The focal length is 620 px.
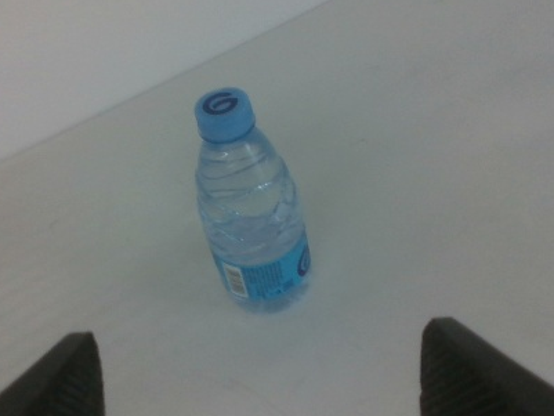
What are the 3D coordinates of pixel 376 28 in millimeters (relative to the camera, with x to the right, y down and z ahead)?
(104, -189, 664)

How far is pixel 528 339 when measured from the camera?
39.0cm

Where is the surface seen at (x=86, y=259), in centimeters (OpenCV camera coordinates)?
(-15.5, 4.2, 50.3)

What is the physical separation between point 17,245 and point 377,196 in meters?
0.306

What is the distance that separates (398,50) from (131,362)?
39.8 cm

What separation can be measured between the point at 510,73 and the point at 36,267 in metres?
0.444

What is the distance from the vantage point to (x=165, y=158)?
1.886ft

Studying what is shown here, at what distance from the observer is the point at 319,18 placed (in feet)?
2.291

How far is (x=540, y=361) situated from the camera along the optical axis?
37.8 cm

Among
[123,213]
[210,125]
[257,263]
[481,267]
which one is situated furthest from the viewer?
[123,213]

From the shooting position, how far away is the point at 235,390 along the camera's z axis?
0.398 meters

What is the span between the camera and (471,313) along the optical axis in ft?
1.341

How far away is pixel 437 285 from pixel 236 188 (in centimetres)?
16.6

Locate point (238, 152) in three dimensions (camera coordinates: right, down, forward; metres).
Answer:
(-0.021, -0.030, 0.340)

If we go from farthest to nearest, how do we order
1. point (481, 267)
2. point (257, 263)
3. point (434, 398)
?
point (481, 267) > point (257, 263) > point (434, 398)

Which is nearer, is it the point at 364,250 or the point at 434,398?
the point at 434,398

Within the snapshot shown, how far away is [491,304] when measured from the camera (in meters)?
0.410

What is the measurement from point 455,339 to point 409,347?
0.306m

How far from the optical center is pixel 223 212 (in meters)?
0.357

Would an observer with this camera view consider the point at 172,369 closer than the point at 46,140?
Yes

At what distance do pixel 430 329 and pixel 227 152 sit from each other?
0.236m

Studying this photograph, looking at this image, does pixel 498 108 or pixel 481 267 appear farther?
pixel 498 108

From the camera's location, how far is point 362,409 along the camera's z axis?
375 mm
